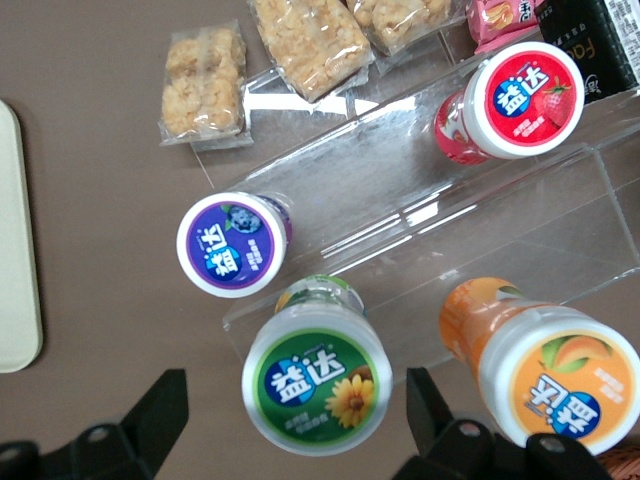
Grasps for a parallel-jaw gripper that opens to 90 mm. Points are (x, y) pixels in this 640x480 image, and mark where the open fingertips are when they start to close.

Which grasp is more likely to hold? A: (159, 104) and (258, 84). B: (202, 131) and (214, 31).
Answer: A

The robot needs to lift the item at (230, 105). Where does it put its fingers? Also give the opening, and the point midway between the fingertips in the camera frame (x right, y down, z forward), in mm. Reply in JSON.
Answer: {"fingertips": [[160, 86], [256, 78]], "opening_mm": 85, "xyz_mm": [-100, -136, 330]}

